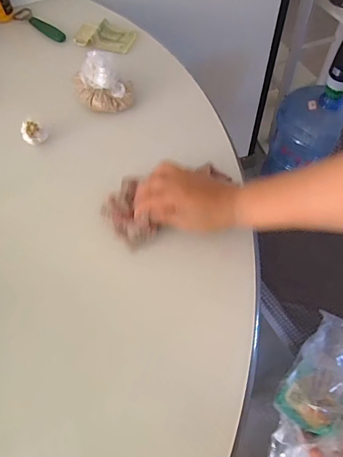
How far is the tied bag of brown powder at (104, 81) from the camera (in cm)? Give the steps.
Endpoints: (101, 50), (101, 112)
Actual size ≈ 9.7 cm
Apparent size = 112 - 50 = 62 px
Focal length ≈ 370 px
Depth = focal length × actual size / apparent size = 370 × 9.7 / 62 = 57.9 cm
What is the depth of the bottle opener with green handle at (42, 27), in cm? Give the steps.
Endpoints: (14, 11), (65, 40)
Actual size ≈ 11.3 cm
Apparent size = √((65 - 14)² + (40 - 11)²) = 59 px
Depth = focal length × actual size / apparent size = 370 × 11.3 / 59 = 70.9 cm
